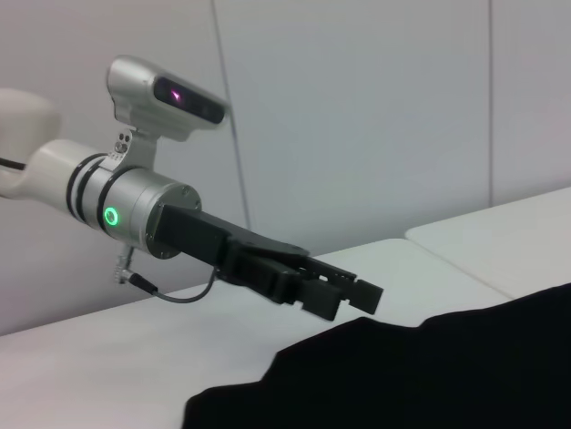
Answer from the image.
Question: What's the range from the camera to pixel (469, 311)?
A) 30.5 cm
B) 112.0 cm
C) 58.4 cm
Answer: C

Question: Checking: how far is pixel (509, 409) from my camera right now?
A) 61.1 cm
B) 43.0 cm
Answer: B

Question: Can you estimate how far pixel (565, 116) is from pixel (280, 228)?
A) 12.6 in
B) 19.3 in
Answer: B

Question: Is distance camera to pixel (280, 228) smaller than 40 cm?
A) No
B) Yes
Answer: A

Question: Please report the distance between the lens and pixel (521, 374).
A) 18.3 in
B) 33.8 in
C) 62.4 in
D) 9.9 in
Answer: A

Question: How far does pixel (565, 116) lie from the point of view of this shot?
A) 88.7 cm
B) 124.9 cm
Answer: A

